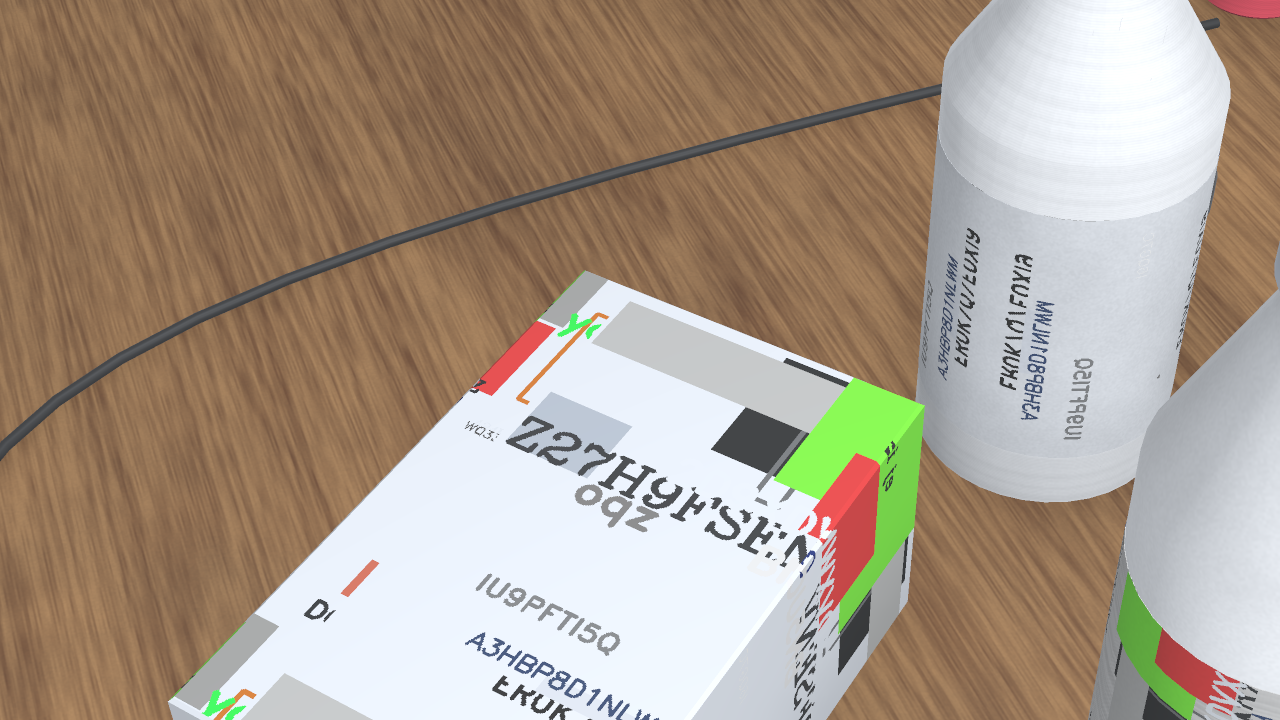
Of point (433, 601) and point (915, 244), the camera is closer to point (433, 601).
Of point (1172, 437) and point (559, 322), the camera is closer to point (1172, 437).
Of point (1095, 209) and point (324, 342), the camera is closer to point (1095, 209).
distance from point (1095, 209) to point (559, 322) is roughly 11.4 cm
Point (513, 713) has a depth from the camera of 37.0 cm.
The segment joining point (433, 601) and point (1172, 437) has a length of 14.3 cm.
